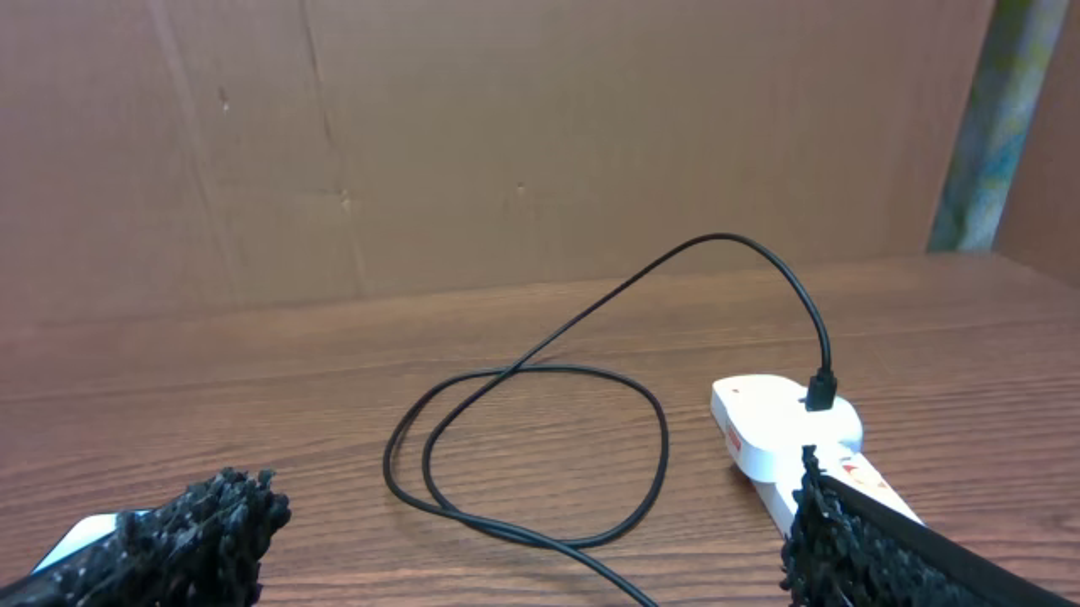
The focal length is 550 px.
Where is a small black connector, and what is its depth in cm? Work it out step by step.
Pixel: (822, 381)
Opposite edges: (820, 368), (820, 410)
Size in the image = 410 - 368 = 42 px
Actual size: about 2.4 cm
Depth = focal length * actual size / size in the image = 550 * 2.4 / 42 = 31.4 cm
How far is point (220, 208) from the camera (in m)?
0.596
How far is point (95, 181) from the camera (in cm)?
58.0
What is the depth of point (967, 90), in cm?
57.0
